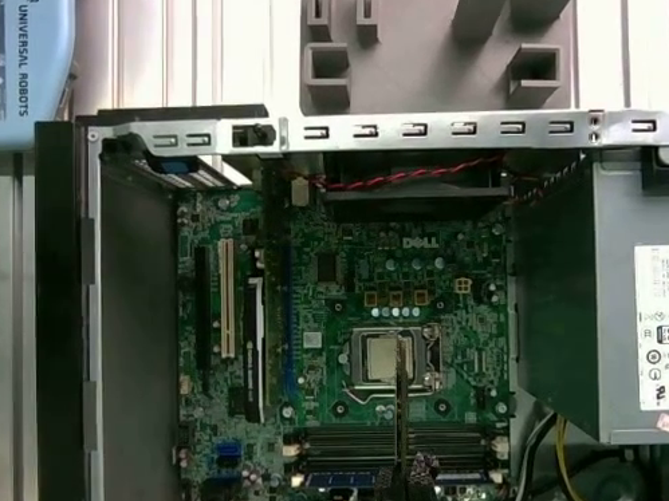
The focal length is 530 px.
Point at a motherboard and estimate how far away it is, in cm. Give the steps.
Pixel: (305, 310)
Edges: (180, 354), (511, 354)
Size in the image = 511 - 180 = 331 px
Real size: about 24.6 cm
Distance = focal length * real size / size in the image = 530 * 24.6 / 331 = 39.4 cm
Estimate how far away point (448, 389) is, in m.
0.392
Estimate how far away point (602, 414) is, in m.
0.250
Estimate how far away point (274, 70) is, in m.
0.410
